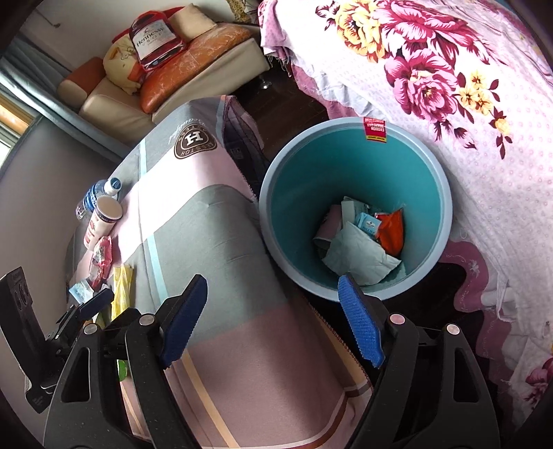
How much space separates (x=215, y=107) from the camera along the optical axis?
0.40m

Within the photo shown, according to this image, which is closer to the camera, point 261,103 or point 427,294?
point 427,294

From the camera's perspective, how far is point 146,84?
0.84m

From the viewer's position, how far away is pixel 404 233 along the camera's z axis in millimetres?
335

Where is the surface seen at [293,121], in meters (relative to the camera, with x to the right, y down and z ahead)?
(0.095, -0.469, 0.910)

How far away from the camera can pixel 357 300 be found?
0.285 ft

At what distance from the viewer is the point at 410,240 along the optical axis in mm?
309

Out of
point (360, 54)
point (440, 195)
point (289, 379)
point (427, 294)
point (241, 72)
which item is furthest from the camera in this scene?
point (241, 72)

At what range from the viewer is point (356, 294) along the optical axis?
9.0 cm

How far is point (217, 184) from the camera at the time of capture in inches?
9.76

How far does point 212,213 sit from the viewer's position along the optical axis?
225 millimetres

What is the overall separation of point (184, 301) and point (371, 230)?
335 mm

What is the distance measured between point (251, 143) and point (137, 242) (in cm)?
40.1

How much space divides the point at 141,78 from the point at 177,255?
50.37 inches

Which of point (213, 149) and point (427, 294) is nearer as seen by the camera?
point (213, 149)

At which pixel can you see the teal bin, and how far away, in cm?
(444,208), 18.0 cm

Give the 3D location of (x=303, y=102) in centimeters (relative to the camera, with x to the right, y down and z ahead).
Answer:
(14.8, -59.4, 92.3)

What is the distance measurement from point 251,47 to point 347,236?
97.7cm
